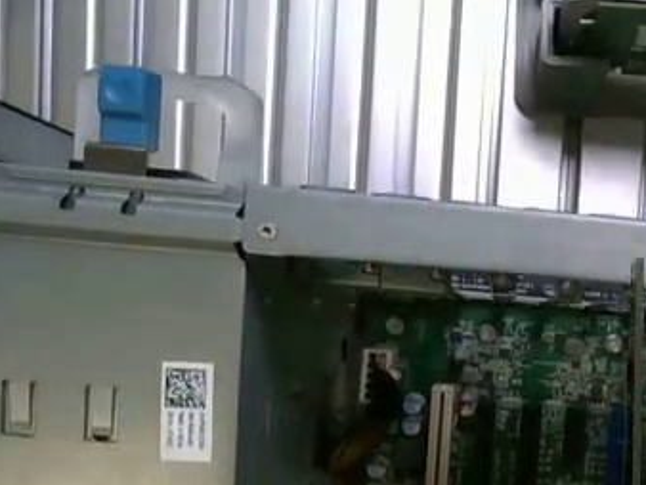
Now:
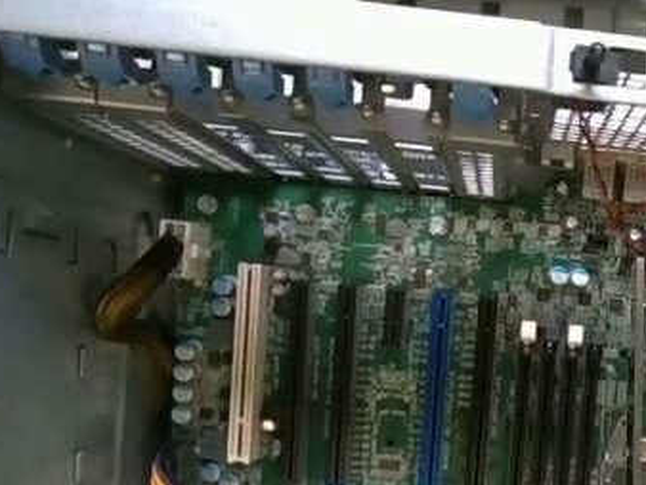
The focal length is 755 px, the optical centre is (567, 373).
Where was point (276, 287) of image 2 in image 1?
[464, 408]
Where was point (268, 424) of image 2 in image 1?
out of view
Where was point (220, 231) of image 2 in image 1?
[406, 351]
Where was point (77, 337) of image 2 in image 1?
[307, 477]
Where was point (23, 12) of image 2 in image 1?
[376, 242]
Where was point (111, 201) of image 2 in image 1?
[330, 340]
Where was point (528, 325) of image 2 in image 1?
out of view
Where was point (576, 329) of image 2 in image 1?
out of view
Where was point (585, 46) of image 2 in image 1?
out of view
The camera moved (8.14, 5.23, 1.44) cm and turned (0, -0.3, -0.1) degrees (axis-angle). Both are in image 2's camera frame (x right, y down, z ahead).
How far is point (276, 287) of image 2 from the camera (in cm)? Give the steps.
Same point in image 1: (464, 408)
Lens distortion: small
Corrected for the turn = (464, 408) rotated by (0, 0.3, 0.1) degrees = (468, 408)
Shift in x = 468 - 276 = 192 px
Pixels from centre = 468 - 567 = -99 px
Depth = (focal length · move right - pixels from centre · move ahead) / shift = (755 · 8.14 - (-99) · 1.44) / 192 = (6145.7 - (-142.56)) / 192 = 6288.26 / 192 = 32.8 cm
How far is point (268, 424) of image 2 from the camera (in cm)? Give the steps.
Same point in image 1: out of view, so can't triangulate
Depth by eye ≈ 32.5 cm
